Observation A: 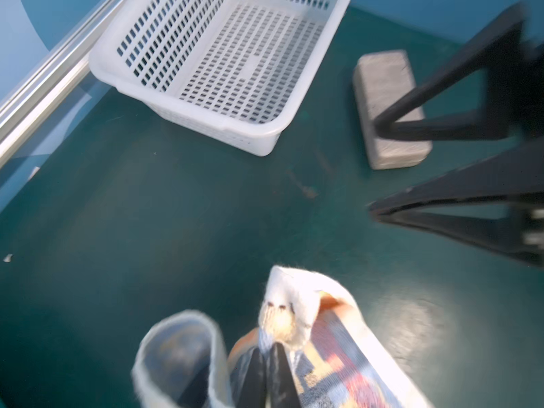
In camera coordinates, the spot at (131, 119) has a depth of 0.37 m.
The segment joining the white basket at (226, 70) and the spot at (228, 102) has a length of 0.06 m.
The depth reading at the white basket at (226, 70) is 0.39 m.
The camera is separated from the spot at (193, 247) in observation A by 0.30 m.
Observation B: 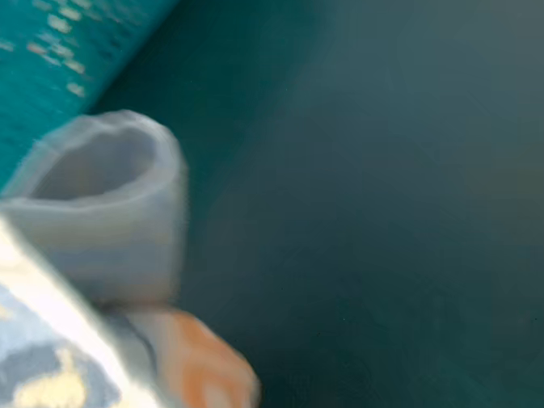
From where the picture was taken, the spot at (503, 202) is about 0.27 m away.
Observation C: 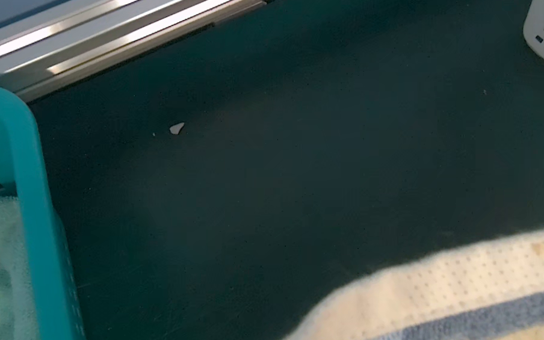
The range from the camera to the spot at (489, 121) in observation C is 0.31 m.
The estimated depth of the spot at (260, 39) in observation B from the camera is 0.43 m.
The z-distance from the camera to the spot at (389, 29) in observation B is 0.38 m.
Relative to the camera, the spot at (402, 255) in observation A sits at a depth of 0.29 m.
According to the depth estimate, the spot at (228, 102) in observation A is 0.37 m from the camera.
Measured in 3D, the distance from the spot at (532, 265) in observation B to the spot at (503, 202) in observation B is 0.04 m.
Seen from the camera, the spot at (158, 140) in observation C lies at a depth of 0.30 m.
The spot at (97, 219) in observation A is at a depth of 0.32 m.
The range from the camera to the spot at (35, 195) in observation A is 0.33 m.
